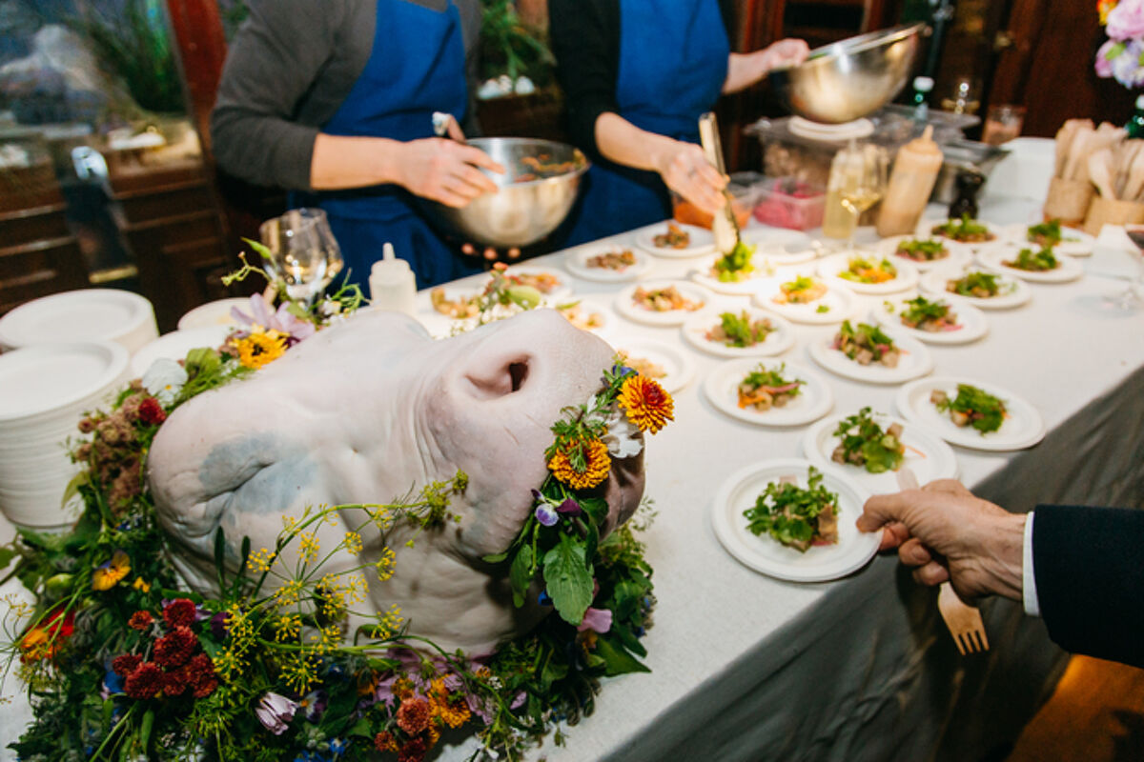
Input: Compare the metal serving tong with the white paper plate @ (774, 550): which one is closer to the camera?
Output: the white paper plate
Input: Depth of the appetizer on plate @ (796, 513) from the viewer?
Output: approximately 28.6 inches
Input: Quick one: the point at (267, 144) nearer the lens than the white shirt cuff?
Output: no
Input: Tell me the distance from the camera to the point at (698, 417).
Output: approximately 35.7 inches
